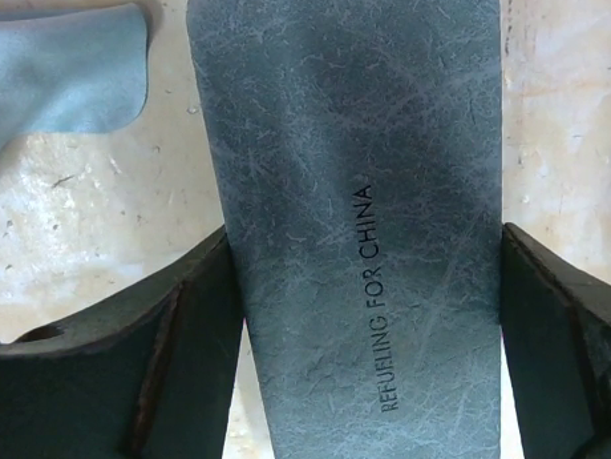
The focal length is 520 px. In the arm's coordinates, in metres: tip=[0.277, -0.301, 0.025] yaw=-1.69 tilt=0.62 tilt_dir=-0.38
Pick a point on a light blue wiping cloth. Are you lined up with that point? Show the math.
Light blue wiping cloth: at (65, 72)
Going straight down, the gripper lands at: (375, 236)
Gap right in the image ~ -0.074 m
Gap up in the image ~ 0.049 m
Image right, in the arm's axes = (cos(yaw), sin(yaw)) = (cos(-1.69), sin(-1.69)) = (-0.119, -0.993)
Image up, in the arm's axes = (-sin(yaw), cos(yaw)) = (0.993, -0.119)
Move = gap right * image right + gap up * image up = -0.074 * (-0.119, -0.993) + 0.049 * (0.993, -0.119) = (0.057, 0.068) m
Goal = tip + move = (0.277, -0.301) + (0.057, 0.068) = (0.334, -0.233) m
Distance to move = sqrt(0.057**2 + 0.068**2) = 0.089 m
Lined up (within 0.02 m)? 0.089 >= 0.02, so no
